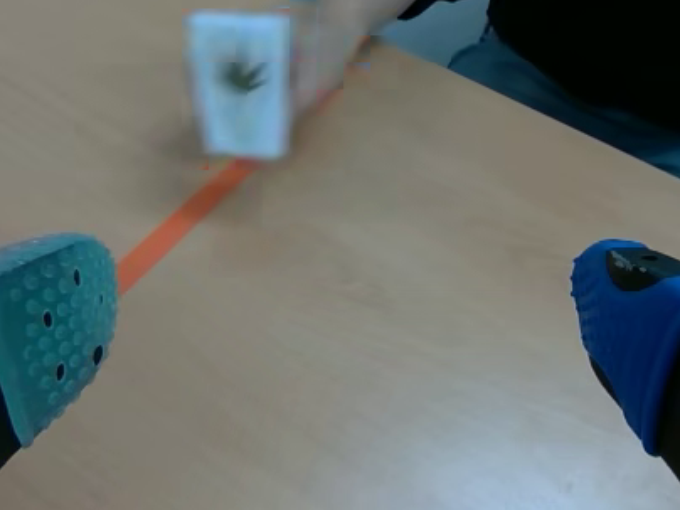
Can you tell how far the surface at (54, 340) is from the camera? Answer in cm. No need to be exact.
11 cm.
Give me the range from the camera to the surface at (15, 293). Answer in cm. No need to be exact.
Around 10 cm.
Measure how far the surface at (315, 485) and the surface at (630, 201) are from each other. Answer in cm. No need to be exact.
Roughly 39 cm in a straight line.
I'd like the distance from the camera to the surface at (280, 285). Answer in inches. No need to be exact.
About 18 in from the camera.
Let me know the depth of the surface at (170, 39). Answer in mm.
I'd estimate 637 mm.
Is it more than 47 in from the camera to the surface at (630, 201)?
nope
